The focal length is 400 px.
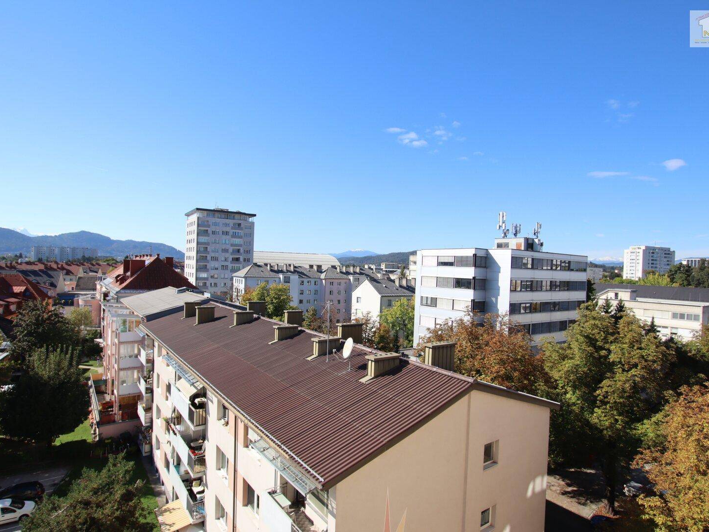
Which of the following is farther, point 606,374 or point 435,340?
point 435,340

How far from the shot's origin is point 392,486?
10.2 meters

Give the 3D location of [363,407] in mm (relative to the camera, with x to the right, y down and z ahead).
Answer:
(243, 4048, 11389)

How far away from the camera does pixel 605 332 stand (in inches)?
890

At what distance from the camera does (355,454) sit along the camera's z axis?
939cm

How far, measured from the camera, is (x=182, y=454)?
69.1 feet

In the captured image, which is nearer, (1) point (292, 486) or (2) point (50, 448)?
(1) point (292, 486)

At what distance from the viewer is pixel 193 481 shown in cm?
2089

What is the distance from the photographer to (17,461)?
94.6 ft

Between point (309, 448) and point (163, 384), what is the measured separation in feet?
62.5

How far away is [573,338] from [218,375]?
67.0 feet

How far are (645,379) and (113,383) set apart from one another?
3945cm

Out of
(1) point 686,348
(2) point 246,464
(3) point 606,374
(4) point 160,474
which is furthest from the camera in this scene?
(1) point 686,348

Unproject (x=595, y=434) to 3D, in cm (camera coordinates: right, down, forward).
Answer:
(1242, 872, 2074)

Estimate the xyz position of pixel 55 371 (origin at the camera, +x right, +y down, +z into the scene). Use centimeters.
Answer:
(-2285, 812, 3031)

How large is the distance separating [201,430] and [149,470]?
1446 cm

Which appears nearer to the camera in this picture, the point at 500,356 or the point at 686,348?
the point at 500,356

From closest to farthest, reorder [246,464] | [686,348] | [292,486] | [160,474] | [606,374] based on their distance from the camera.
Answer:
[292,486] → [246,464] → [606,374] → [160,474] → [686,348]

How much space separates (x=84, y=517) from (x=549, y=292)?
1907 inches

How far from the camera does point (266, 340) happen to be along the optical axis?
19011 millimetres

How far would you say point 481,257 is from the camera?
45981 mm

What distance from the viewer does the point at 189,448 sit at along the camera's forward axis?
19694 mm

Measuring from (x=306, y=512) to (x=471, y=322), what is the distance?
21.6m
